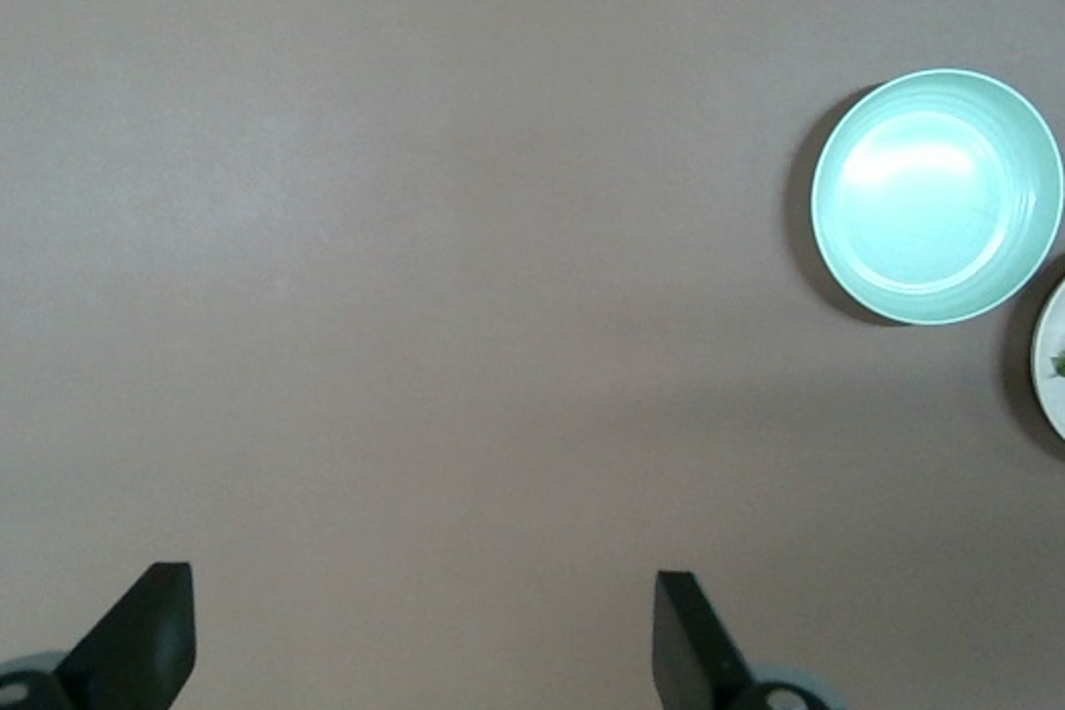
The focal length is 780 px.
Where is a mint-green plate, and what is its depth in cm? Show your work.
Location: (940, 172)
Opposite edges: (879, 313), (995, 80)
Span in pixels = sqrt((995 - 879)^2 + (313 - 80)^2) = 260 px
Actual span ≈ 19.9 cm
Depth = focal length * actual span / span in pixels = 780 * 19.9 / 260 = 59.7 cm
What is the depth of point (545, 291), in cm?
64.2
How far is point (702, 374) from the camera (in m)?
0.649
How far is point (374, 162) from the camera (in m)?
0.632
